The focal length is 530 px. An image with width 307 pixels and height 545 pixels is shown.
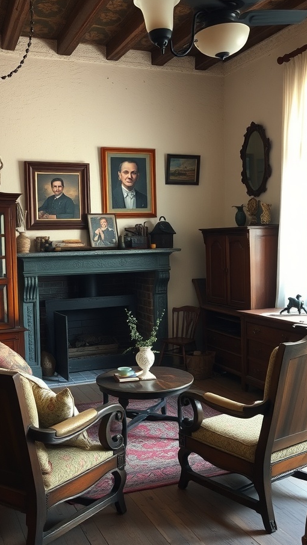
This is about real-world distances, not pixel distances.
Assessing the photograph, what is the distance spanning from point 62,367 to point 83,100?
9.91 ft

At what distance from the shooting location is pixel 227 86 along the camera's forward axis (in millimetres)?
6679

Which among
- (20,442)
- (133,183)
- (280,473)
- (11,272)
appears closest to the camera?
(20,442)

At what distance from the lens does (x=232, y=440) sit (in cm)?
292

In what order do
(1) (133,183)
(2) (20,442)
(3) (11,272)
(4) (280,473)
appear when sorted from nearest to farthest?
(2) (20,442)
(4) (280,473)
(3) (11,272)
(1) (133,183)

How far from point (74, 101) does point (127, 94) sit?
0.66 meters

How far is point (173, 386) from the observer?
383 centimetres

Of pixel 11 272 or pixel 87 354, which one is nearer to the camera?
pixel 11 272

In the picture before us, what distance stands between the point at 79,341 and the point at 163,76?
3.38m

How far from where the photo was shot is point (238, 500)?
288 cm

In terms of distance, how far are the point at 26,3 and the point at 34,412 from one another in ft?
12.2

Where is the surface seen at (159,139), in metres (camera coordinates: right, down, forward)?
(0.08, -1.61, 6.47)

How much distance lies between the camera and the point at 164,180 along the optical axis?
21.4ft

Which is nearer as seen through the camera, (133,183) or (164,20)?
(164,20)

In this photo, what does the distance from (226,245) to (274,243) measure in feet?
1.77

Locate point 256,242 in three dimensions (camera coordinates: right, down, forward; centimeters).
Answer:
(106, -30, 545)

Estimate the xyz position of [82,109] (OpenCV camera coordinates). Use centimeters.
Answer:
(-81, -185, 607)

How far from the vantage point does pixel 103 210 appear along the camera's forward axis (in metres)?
6.18

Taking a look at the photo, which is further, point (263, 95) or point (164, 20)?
point (263, 95)

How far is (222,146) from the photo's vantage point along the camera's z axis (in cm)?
681

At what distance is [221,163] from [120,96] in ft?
5.01

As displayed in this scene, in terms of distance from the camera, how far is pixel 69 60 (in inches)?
235

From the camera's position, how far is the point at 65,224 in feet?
19.7
